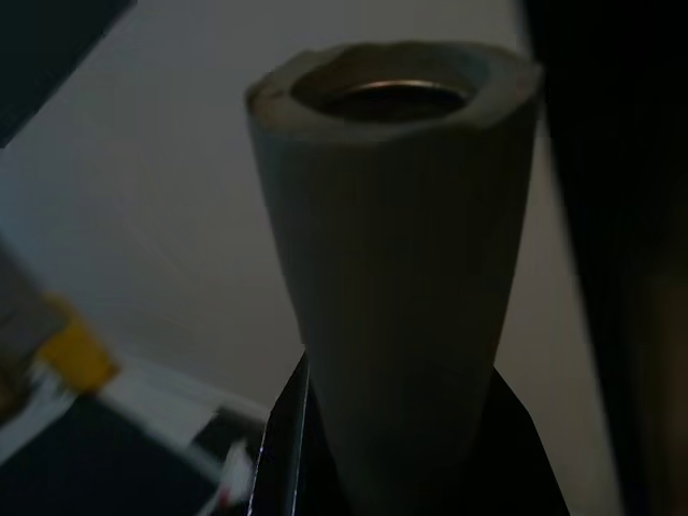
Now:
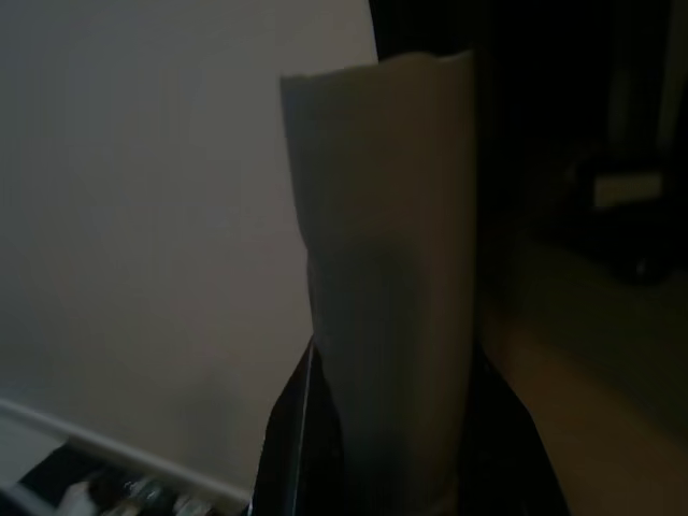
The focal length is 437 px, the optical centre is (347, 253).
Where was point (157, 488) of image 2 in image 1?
hidden
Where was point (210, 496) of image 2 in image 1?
hidden
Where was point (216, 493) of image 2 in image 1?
hidden
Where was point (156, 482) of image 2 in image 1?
hidden
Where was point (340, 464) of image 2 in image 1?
on the gripper
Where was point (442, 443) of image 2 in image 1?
on the gripper
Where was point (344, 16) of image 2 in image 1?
out of view
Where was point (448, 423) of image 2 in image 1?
on the gripper
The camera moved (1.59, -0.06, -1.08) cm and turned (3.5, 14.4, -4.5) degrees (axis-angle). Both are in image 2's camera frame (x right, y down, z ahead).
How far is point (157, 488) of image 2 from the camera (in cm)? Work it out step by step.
In image 1: hidden, so can't triangulate
Estimated depth ≈ 68.9 cm
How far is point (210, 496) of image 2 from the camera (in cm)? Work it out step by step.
In image 1: hidden, so can't triangulate
Estimated depth ≈ 63.9 cm
